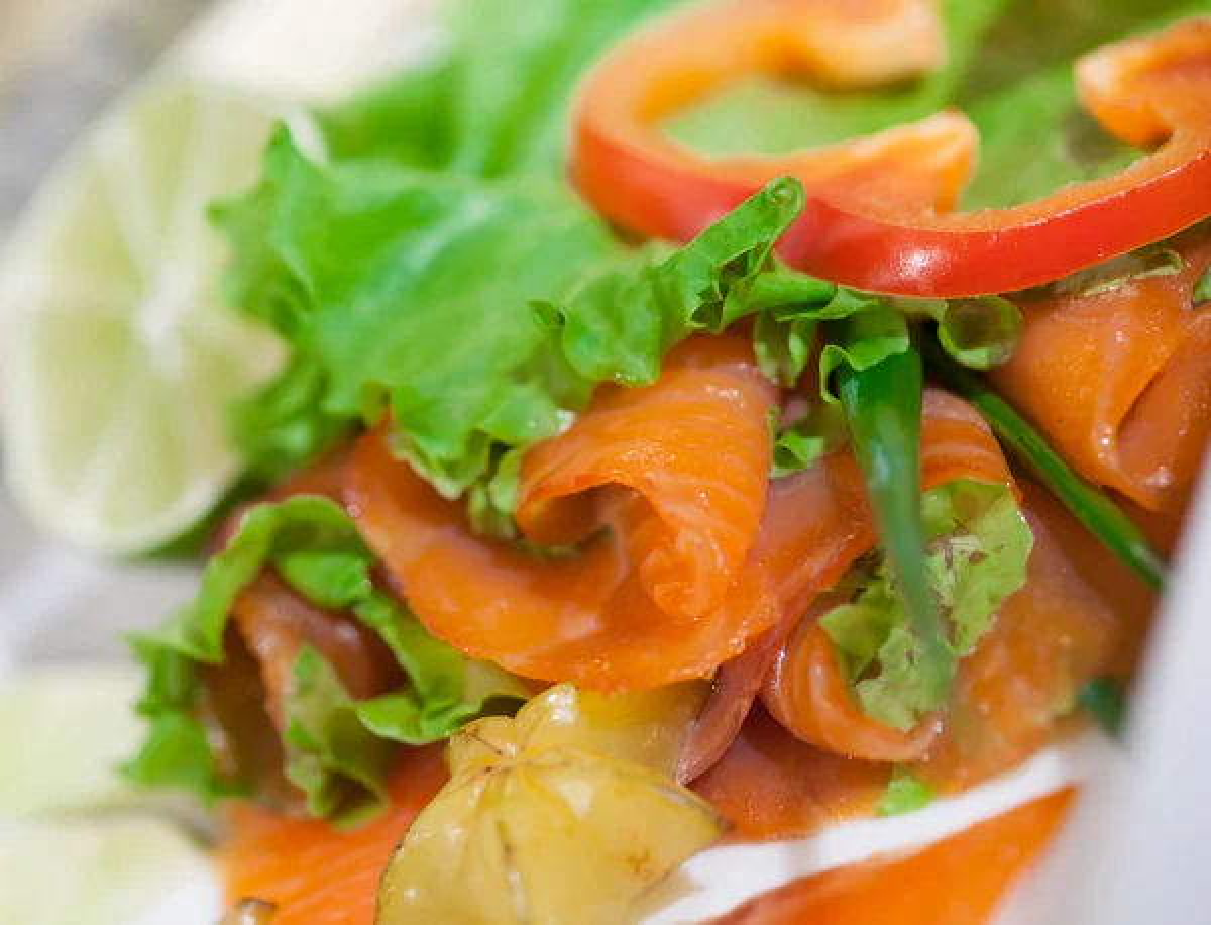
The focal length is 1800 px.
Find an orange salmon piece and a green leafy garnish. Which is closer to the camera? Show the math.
Orange salmon piece: pixel (618, 570), depth ~ 17.7 cm
Green leafy garnish: pixel (491, 310), depth ~ 20.2 cm
Compare the depths: 17.7 < 20.2
Closer: orange salmon piece
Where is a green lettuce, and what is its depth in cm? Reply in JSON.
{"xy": [313, 689], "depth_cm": 19.1}
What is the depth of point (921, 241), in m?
0.166
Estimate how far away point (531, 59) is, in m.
0.264
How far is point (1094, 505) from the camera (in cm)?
16.5
